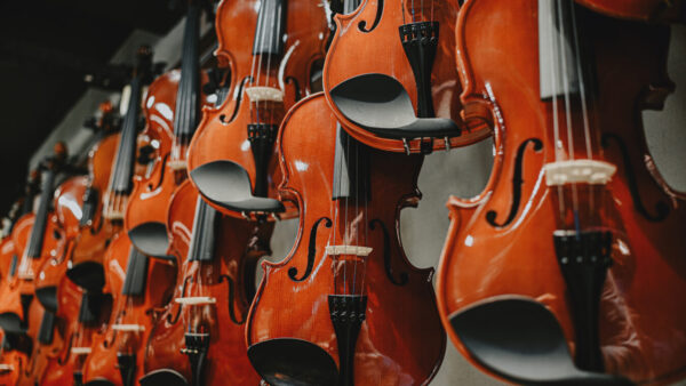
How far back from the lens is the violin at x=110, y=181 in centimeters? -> 148.3 cm
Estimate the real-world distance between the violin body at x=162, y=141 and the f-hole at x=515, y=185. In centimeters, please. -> 77.7 cm
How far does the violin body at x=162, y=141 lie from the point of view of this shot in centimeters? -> 130.0 cm
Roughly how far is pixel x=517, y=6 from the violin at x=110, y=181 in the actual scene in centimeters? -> 98.2 cm
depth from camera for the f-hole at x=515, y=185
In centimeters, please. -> 66.9 cm
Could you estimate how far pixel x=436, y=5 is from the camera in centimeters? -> 81.8 cm
